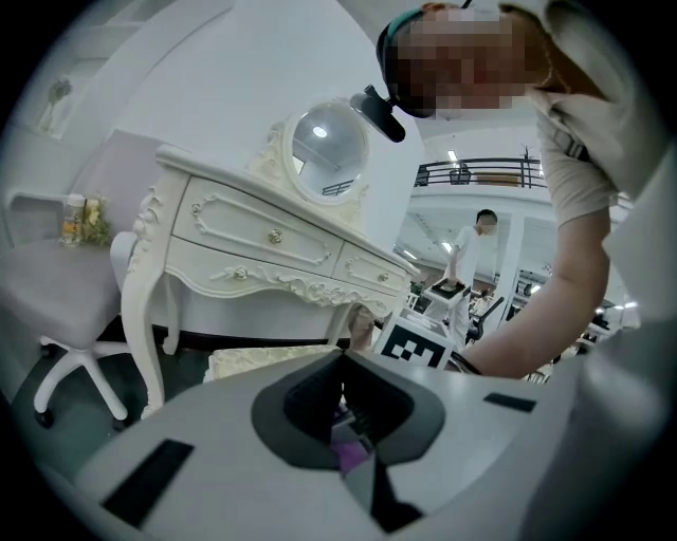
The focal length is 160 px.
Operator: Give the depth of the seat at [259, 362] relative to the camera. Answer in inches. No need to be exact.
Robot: Looking through the camera, the seat at [259, 362] is about 10 in away.
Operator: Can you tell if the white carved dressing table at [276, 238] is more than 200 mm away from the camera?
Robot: yes
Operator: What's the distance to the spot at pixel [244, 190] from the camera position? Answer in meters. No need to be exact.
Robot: The depth of the spot at pixel [244, 190] is 0.26 m.
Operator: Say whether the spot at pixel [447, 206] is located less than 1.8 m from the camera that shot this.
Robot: no
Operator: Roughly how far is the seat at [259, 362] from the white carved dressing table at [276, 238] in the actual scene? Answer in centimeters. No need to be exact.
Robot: The real-world distance between the seat at [259, 362] and the white carved dressing table at [276, 238] is approximately 25 cm.
